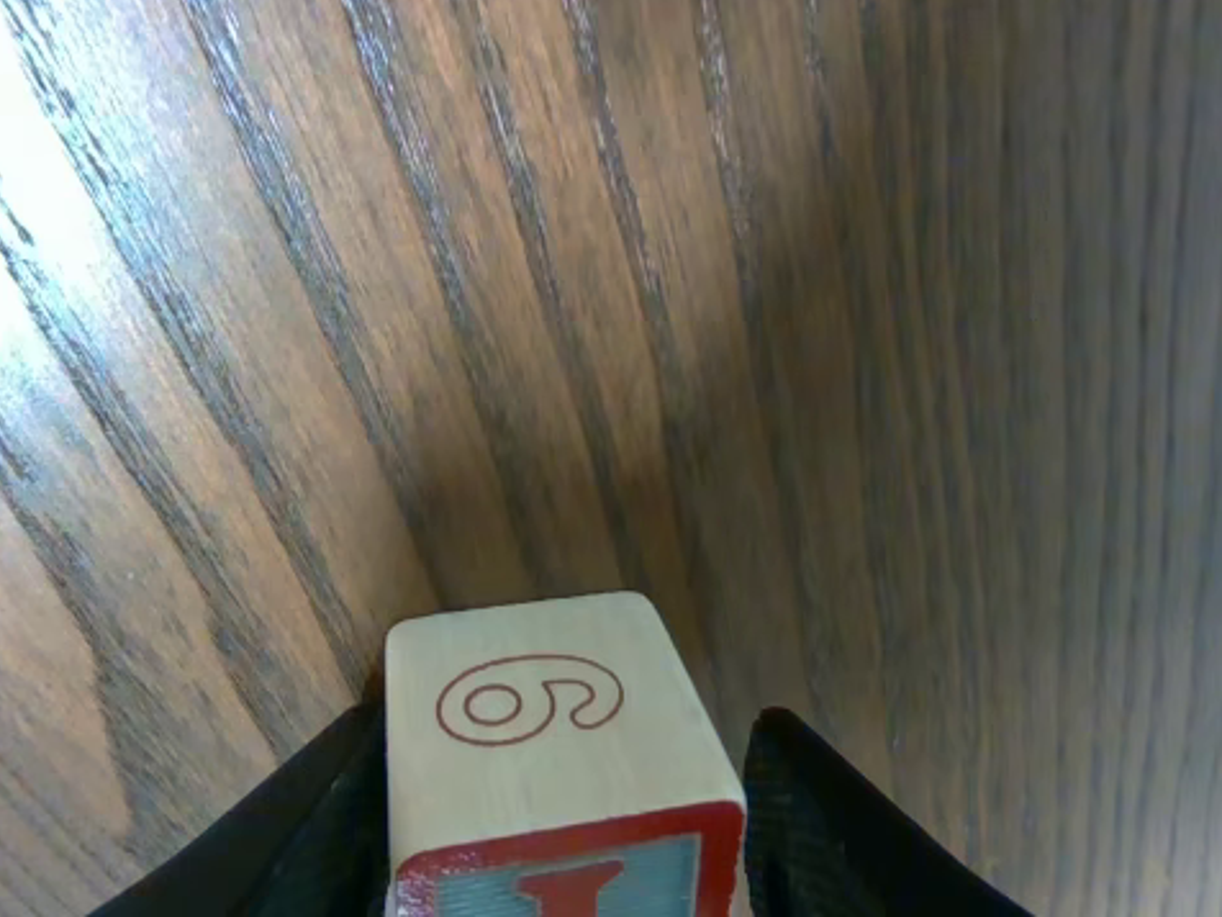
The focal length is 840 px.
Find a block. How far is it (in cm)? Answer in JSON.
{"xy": [566, 802], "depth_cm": 6.9}
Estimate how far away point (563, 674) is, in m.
0.083
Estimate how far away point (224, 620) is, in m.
0.088
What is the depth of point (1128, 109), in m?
0.083
